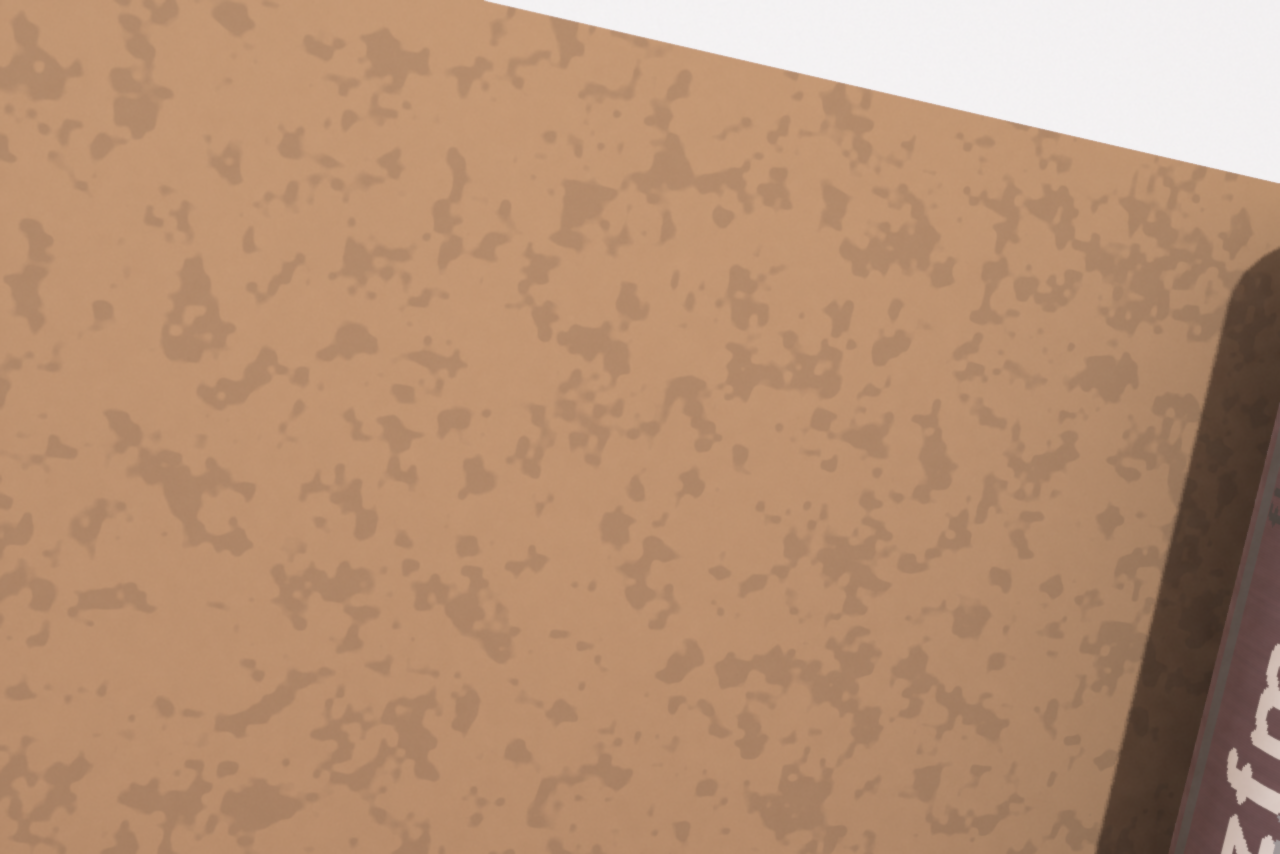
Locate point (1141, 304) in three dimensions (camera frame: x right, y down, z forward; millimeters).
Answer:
(57, -14, 217)

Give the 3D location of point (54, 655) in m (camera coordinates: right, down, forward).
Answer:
(-0.058, 0.023, 0.187)

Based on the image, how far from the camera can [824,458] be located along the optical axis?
20.9 centimetres

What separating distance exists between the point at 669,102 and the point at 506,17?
1.9 centimetres

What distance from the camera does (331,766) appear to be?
0.649 ft

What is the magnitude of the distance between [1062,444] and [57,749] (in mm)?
114

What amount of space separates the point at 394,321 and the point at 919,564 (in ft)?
0.218

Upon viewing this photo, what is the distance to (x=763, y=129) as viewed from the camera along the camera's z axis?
0.199 meters

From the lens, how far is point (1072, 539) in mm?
220

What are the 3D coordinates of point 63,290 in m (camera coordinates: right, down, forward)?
(-0.055, -0.013, 0.181)

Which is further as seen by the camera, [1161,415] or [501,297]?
[1161,415]

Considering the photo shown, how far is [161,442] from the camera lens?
18.6cm

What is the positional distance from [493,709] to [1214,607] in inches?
3.51

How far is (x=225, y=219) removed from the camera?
184mm

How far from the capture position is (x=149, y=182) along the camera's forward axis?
0.595 feet

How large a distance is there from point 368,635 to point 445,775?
0.018 m

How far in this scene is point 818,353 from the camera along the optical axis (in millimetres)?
206

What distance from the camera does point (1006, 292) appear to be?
212 millimetres

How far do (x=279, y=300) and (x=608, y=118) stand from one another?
0.038m
